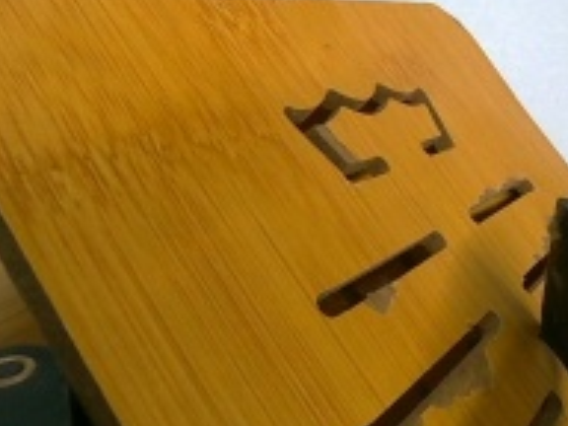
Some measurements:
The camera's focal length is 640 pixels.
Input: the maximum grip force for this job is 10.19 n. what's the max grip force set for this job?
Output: it's set to 10.19 n.
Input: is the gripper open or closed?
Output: i can't tell, since not enough of the gripper is clearly in view.
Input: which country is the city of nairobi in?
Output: kenya
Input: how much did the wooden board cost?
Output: can't tell from the photo
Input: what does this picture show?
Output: a close-up of a light brown wooden board with a crown-like shape and several slots cut into it, with dark objects at the left and right edges.
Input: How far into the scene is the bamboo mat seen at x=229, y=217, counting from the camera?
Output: 7.0 cm.
